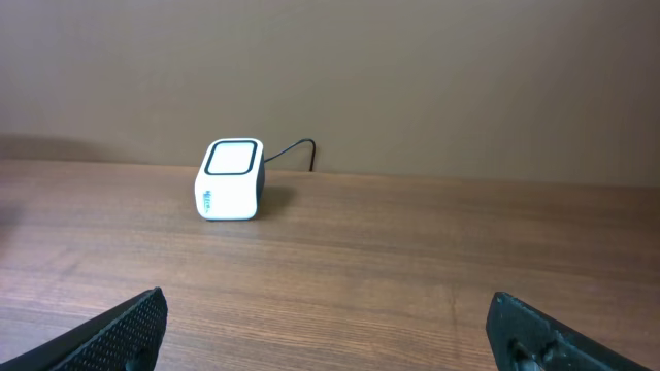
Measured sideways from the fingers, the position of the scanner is 14.2 centimetres left.
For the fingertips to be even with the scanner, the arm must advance 36.7 centimetres.
